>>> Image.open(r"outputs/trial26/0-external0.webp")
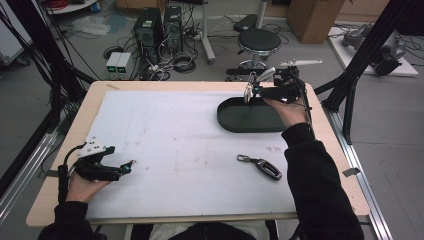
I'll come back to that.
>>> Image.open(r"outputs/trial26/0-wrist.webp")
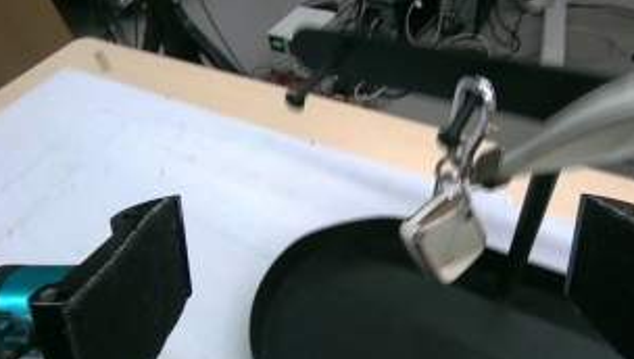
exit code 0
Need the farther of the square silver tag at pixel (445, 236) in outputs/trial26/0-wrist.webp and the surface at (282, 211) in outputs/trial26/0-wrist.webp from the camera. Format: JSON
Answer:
{"estimate": "surface at (282, 211) in outputs/trial26/0-wrist.webp"}
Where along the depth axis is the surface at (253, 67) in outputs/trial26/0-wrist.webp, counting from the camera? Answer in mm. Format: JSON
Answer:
{"estimate_mm": 1614}
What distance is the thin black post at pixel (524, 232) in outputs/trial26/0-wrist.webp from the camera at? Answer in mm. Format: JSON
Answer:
{"estimate_mm": 241}
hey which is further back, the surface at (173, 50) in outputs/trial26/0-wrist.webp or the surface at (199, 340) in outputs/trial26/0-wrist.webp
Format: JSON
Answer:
{"estimate": "surface at (173, 50) in outputs/trial26/0-wrist.webp"}
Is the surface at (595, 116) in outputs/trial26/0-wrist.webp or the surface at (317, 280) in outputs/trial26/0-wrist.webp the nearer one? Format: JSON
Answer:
{"estimate": "surface at (595, 116) in outputs/trial26/0-wrist.webp"}
